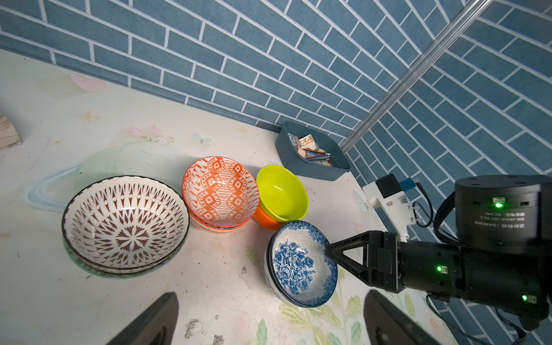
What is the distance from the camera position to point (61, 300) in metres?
0.200

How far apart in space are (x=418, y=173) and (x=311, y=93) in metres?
0.418

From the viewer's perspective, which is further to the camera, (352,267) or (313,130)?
(313,130)

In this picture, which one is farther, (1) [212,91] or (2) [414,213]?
(1) [212,91]

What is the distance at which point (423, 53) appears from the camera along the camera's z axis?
61.2 centimetres

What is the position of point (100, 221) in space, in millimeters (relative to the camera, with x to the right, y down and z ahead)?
(-200, 41, 228)

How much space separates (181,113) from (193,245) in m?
0.307

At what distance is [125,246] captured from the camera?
0.233 metres

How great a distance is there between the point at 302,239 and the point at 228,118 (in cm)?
38.4

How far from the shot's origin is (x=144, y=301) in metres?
0.232

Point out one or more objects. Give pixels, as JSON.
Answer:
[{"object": "black motor housing", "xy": [501, 209]}]

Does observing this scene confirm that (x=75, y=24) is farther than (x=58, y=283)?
Yes

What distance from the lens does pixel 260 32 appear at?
0.446 meters

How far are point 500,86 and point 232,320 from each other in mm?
787

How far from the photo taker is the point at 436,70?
0.586m

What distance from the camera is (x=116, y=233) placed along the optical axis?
237 millimetres

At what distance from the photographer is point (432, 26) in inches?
22.06

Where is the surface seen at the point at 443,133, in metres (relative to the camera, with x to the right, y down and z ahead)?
(0.514, -0.140, 0.569)
